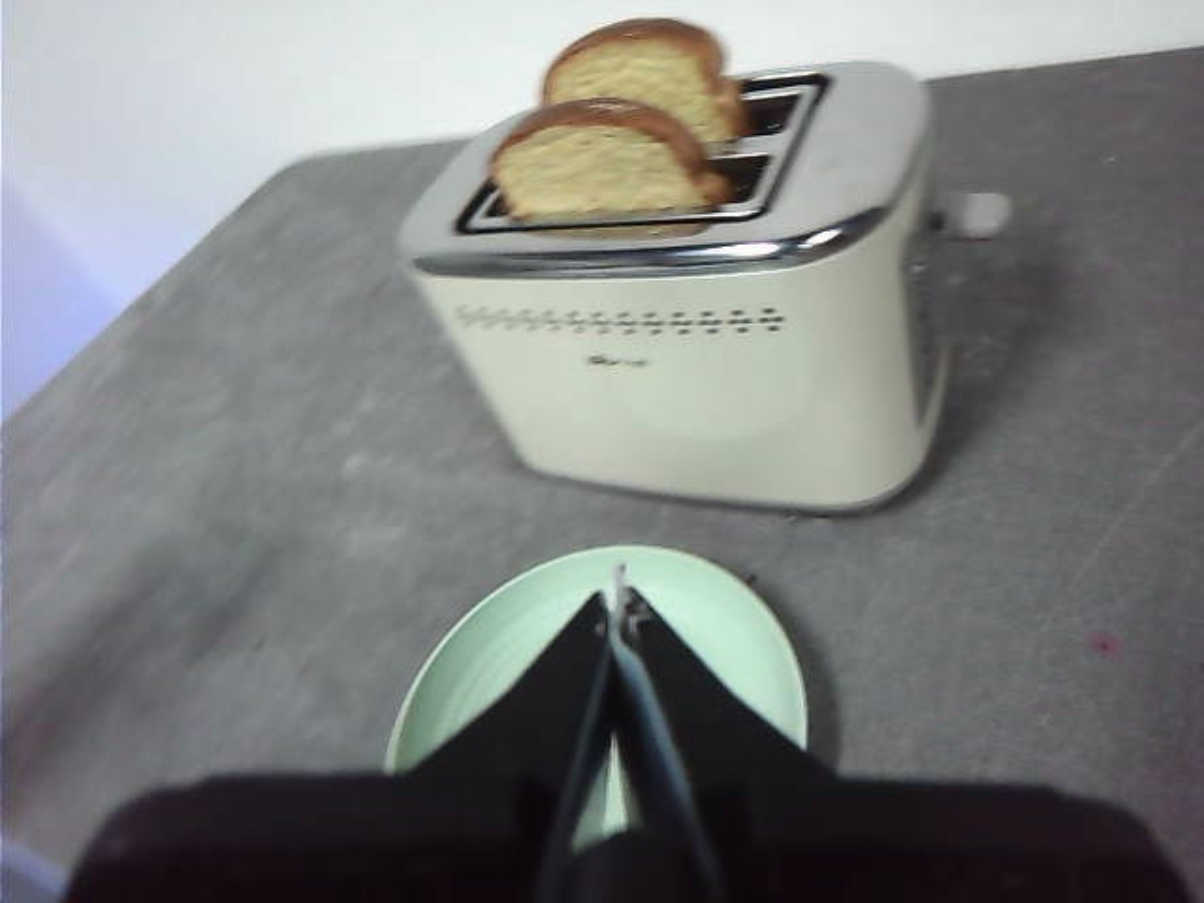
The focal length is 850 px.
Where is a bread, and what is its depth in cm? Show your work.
Location: (602, 168)
Opposite edges: (491, 162), (703, 150)
Apparent size = √((703 − 491)² + (162 − 150)²) = 212 px
Real size ≈ 9.9 cm
Distance = focal length × real size ÷ apparent size = 850 × 9.9 ÷ 212 = 39.7 cm
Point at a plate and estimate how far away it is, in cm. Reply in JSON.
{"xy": [725, 631], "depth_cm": 41.6}
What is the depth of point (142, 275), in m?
1.348
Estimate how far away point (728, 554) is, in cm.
45.8
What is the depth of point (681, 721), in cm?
9.0
